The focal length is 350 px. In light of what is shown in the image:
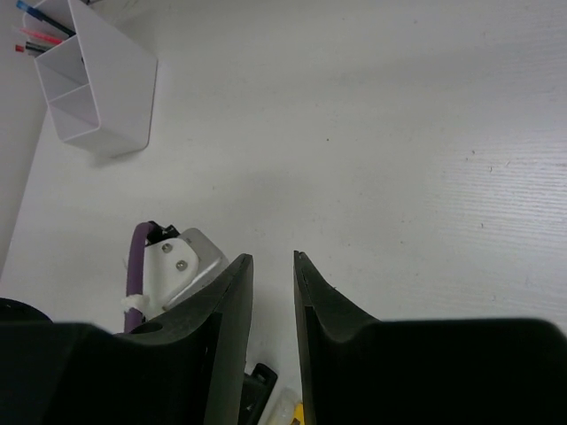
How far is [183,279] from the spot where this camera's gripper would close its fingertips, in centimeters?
5.9

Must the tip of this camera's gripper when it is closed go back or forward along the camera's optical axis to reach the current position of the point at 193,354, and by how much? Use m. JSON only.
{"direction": "back", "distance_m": 0.089}

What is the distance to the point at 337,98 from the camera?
13.56 inches

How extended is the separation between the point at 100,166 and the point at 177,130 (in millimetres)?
160

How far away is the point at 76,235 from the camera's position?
20.47 inches

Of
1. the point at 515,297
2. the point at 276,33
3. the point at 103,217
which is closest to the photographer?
the point at 515,297

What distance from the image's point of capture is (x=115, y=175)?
0.499 meters

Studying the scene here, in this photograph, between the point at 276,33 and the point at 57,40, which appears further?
the point at 57,40

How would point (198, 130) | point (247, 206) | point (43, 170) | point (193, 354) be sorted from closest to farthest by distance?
point (193, 354) → point (247, 206) → point (198, 130) → point (43, 170)

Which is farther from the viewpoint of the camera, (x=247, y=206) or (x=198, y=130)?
(x=198, y=130)

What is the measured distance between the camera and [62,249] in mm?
531

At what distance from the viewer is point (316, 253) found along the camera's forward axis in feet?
1.060

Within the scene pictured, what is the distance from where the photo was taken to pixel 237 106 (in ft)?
1.337

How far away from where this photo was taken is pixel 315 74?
0.363 m

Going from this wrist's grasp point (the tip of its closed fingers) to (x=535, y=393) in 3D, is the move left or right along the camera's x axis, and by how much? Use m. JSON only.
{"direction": "right", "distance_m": 0.026}

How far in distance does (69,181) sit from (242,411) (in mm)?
460

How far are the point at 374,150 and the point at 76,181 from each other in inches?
18.55

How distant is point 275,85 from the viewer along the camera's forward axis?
0.386 m

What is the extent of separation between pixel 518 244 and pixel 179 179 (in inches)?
14.02

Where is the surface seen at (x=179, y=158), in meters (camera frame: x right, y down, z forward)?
(-0.133, -0.072, 0.440)

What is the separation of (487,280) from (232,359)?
224mm

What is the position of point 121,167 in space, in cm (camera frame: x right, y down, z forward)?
(-23.3, -6.7, 49.6)

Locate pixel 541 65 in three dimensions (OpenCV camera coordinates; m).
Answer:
(0.194, -0.113, 0.262)

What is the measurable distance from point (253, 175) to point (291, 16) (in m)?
0.189

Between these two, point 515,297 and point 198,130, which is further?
point 198,130

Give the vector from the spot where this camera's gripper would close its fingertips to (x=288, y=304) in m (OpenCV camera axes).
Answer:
(0.008, 0.064, 0.178)

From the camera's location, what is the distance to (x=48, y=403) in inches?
1.18
